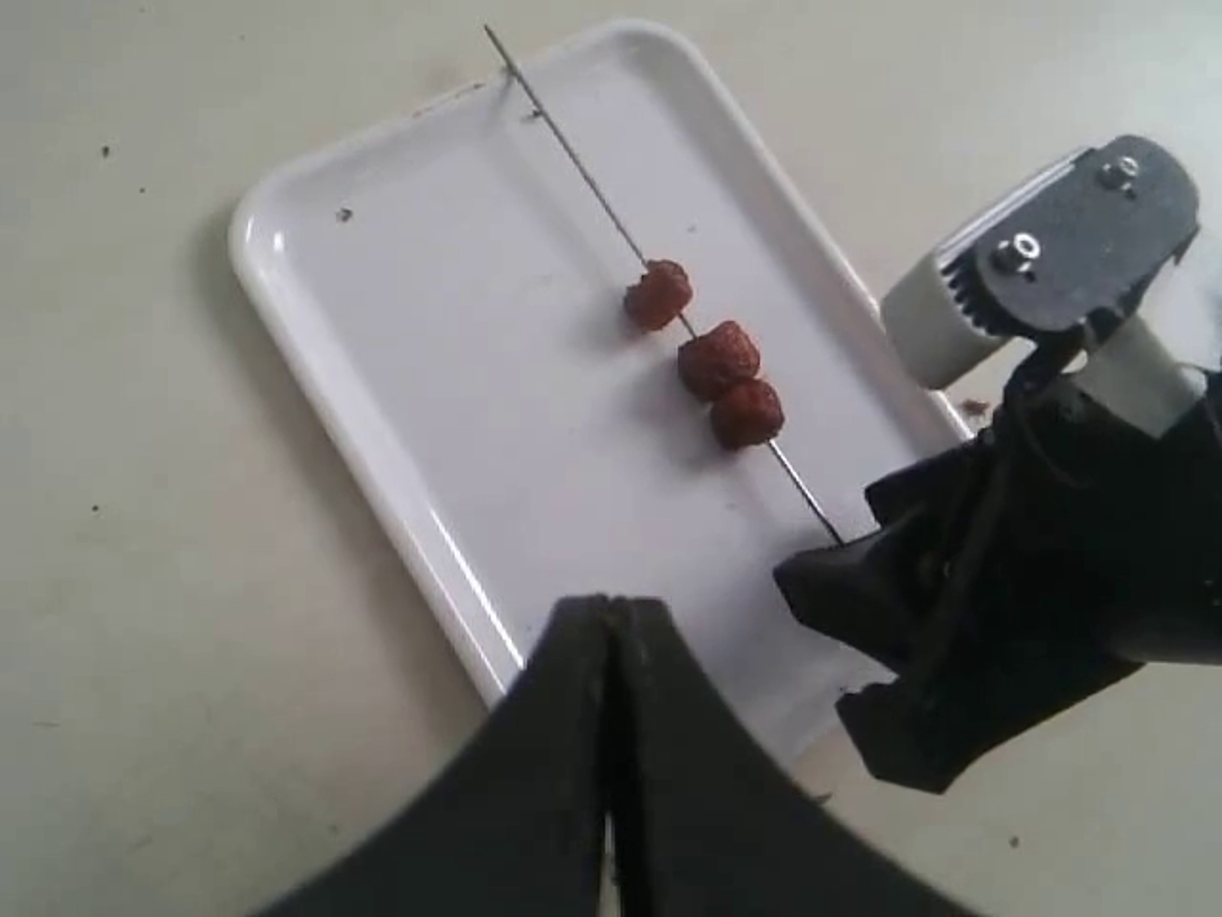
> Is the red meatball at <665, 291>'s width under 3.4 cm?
yep
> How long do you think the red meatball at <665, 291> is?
about 2.6 cm
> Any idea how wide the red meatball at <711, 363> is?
about 2.8 cm
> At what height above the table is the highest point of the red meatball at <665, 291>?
about 2.2 cm
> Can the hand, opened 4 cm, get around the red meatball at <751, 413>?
yep
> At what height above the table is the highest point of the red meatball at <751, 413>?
about 2.3 cm
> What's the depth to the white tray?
about 33.9 cm
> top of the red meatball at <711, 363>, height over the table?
about 2.3 cm
